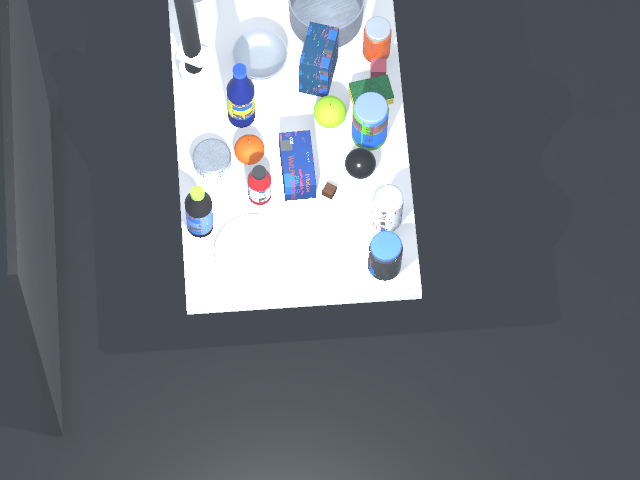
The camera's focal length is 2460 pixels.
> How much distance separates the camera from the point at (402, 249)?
524 cm
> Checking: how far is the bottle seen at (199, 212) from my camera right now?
523 cm
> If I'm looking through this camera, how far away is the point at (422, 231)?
621 cm
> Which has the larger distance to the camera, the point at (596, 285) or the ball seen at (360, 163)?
the point at (596, 285)
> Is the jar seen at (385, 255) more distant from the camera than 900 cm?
no
